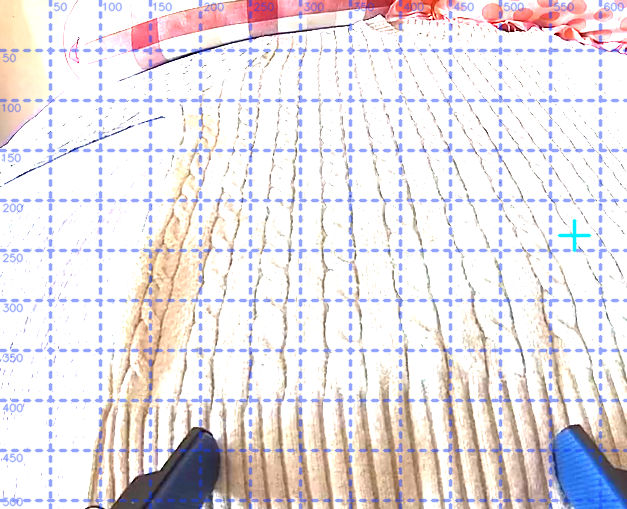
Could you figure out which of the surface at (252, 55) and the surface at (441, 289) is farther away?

The surface at (252, 55), by depth.

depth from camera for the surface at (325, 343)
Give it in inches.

Approximately 5.0 in.

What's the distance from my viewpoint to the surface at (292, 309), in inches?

Roughly 5.4 in.

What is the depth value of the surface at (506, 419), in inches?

Roughly 3.8 in from the viewpoint.

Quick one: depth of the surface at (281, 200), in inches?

The camera is 7.1 in from the surface at (281, 200).

